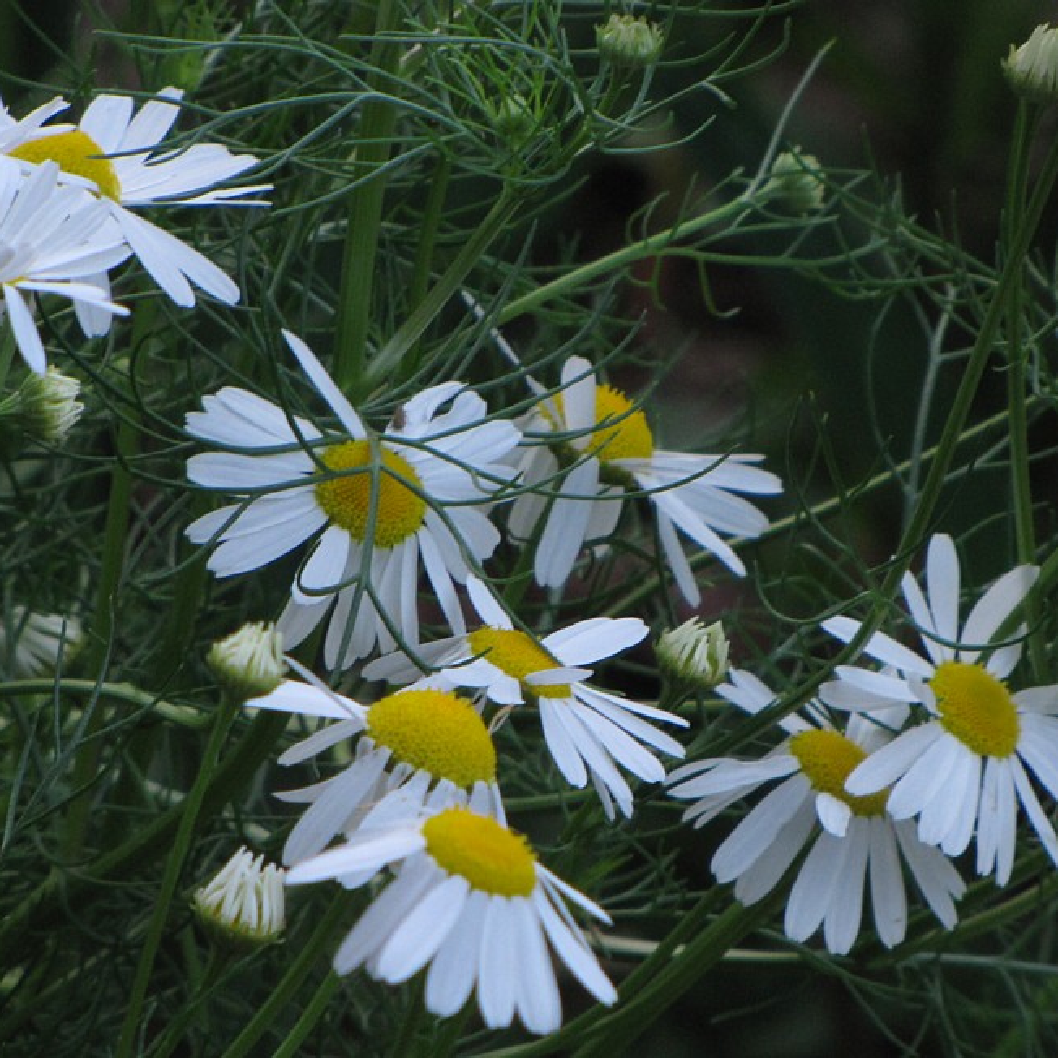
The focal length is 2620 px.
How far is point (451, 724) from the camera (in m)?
0.277
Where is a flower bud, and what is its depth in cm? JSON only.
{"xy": [244, 901], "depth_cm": 28.0}
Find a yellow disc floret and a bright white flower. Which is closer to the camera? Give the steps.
Yellow disc floret: pixel (435, 735), depth ≈ 27.6 cm
Bright white flower: pixel (974, 722), depth ≈ 31.7 cm
Comparison: 27.6 < 31.7
Answer: yellow disc floret
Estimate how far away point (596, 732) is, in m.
0.293
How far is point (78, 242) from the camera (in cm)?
27.4
